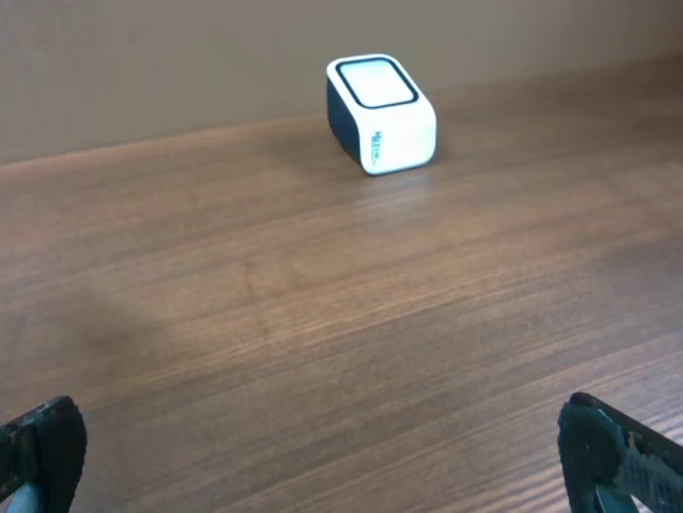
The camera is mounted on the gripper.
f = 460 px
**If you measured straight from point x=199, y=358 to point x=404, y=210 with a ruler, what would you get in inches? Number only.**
9.1

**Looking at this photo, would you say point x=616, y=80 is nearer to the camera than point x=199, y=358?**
No.

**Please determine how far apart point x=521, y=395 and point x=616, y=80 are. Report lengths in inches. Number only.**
25.8

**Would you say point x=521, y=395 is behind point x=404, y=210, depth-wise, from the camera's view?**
No.

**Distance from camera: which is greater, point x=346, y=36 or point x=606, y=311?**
point x=346, y=36

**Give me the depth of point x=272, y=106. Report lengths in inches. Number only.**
23.7

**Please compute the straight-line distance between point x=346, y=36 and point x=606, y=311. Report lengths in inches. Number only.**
17.5

